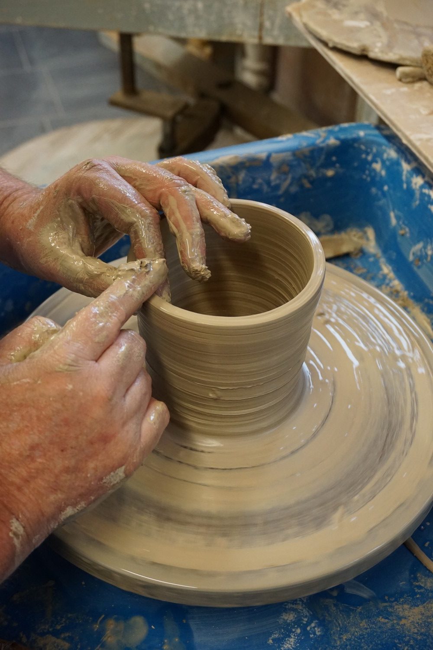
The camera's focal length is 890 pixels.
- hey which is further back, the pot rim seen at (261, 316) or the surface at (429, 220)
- the surface at (429, 220)
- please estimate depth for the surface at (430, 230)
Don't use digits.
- seventy-four centimetres
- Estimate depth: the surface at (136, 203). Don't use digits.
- fifty-six centimetres
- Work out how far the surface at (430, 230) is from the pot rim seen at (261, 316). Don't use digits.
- twenty-eight centimetres
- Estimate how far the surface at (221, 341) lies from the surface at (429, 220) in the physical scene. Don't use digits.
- twenty-nine centimetres
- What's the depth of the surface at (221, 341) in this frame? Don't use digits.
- fifty-two centimetres
